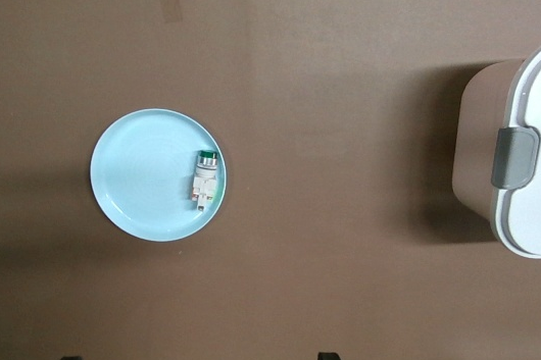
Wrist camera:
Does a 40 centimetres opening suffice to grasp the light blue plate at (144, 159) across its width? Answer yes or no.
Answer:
yes
